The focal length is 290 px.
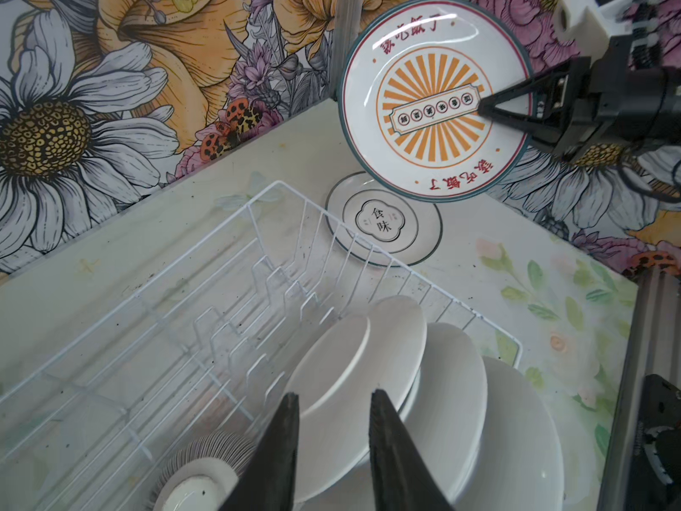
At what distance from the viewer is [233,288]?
409 mm

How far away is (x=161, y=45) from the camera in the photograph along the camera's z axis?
38.5 centimetres

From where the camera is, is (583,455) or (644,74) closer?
(644,74)

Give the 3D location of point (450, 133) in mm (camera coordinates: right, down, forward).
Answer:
(124, -128, 320)

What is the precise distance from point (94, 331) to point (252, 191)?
11.41 inches

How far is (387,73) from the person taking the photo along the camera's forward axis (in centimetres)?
31.8

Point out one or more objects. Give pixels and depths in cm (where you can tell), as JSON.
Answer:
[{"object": "flat plate", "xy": [384, 222], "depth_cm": 49.7}, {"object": "dish rack", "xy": [264, 195]}]

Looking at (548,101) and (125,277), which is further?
(125,277)

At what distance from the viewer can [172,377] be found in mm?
342

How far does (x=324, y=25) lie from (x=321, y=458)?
27.64 inches

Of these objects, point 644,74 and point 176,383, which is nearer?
point 644,74

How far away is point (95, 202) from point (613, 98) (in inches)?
24.91

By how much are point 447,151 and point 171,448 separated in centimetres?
42.4

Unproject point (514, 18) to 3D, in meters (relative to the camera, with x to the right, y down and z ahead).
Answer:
(0.276, -0.350, 0.446)

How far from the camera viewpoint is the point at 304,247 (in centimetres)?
45.8

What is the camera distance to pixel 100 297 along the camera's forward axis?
0.38m

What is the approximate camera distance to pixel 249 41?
19.00 inches

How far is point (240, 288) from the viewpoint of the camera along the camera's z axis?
1.347 ft
